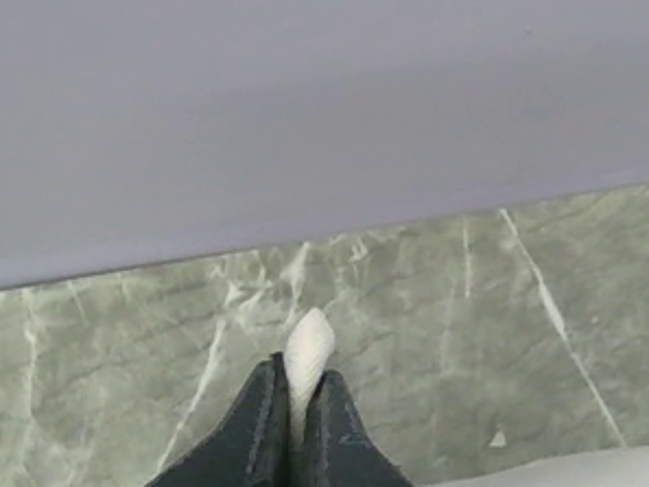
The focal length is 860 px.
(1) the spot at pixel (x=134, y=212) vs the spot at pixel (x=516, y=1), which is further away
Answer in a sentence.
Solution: The spot at pixel (x=134, y=212) is further away.
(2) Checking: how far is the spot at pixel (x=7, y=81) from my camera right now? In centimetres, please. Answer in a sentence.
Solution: The depth is 24.0 cm.
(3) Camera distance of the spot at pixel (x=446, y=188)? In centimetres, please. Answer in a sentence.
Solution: I'd say 35.0 cm.
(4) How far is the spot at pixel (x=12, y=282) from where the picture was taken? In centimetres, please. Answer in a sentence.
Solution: It's about 32.1 cm away.
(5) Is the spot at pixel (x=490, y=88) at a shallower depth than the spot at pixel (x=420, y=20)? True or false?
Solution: false
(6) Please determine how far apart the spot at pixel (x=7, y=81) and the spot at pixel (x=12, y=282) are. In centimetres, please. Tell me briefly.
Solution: Best guess: 10.5 cm.
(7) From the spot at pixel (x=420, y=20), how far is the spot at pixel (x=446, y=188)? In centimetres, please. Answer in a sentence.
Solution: They're about 10.5 cm apart.
